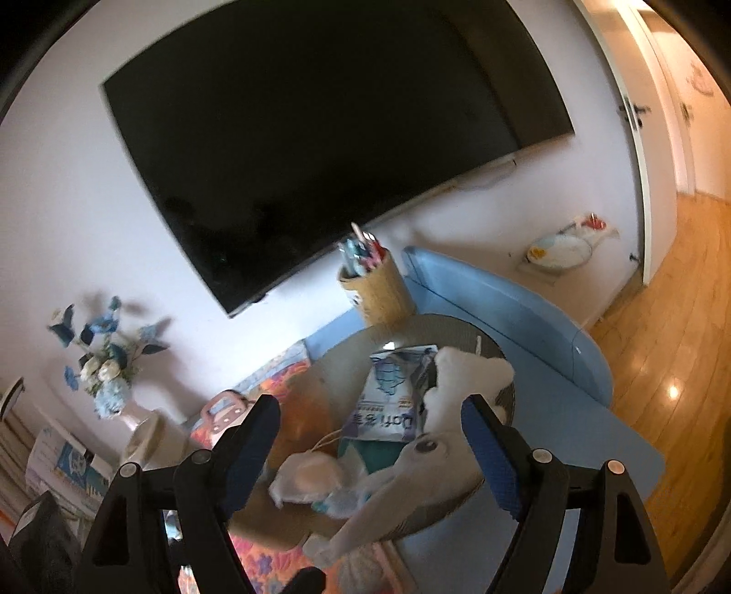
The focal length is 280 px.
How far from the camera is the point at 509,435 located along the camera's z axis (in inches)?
3.21

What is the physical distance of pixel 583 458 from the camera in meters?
0.186

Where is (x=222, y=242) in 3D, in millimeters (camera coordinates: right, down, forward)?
(-226, -126, 383)

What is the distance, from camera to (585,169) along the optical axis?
26.58 inches

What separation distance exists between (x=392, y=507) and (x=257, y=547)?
0.240 m

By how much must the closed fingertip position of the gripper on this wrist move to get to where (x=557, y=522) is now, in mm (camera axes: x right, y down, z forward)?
(44, 11, -87)

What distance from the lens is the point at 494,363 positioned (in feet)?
0.738

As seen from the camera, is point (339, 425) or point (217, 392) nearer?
point (339, 425)

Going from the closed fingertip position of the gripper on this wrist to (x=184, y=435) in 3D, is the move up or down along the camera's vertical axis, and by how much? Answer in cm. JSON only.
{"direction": "down", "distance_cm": 5.6}

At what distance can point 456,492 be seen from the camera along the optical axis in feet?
0.547

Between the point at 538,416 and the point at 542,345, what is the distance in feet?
0.270

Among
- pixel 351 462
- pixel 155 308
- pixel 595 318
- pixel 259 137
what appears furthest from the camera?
pixel 595 318

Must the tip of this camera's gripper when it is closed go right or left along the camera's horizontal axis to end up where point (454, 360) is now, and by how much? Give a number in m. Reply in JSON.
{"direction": "right", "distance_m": 0.078}

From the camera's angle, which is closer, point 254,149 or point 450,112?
point 254,149

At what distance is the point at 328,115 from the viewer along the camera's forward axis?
0.351 m

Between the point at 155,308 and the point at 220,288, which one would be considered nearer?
the point at 220,288

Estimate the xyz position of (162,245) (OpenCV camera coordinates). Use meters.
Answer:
(-0.397, -0.151, 0.423)

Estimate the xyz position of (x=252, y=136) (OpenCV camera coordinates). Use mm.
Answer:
(-173, -282, 330)

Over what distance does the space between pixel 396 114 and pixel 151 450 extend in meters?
0.545

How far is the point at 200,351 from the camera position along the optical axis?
1.748 ft

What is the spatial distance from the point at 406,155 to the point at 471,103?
0.200 m

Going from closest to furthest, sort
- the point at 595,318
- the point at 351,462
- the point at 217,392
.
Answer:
the point at 351,462 < the point at 217,392 < the point at 595,318

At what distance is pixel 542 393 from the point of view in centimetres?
26.7

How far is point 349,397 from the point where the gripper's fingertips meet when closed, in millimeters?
247

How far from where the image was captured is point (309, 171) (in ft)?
1.252

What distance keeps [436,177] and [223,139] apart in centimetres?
36.5

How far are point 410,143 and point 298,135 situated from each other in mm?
189
